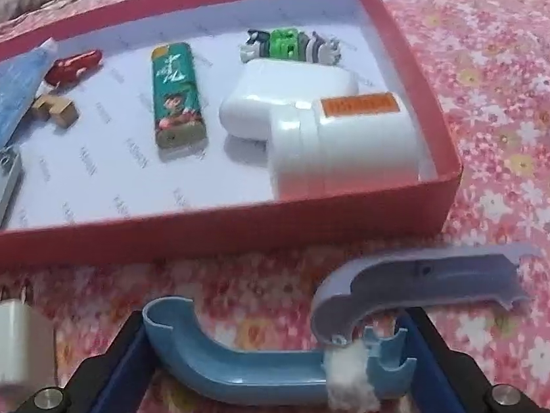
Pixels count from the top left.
(1) To move the white charger plug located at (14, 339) onto the spot of the white bottle located at (328, 146) by the shortest path, which way does it go in the image, left or right?
Solution: right
(2) Scanning the image from left to right, is the white bottle located at (328, 146) passed before the white charger plug?
Solution: no
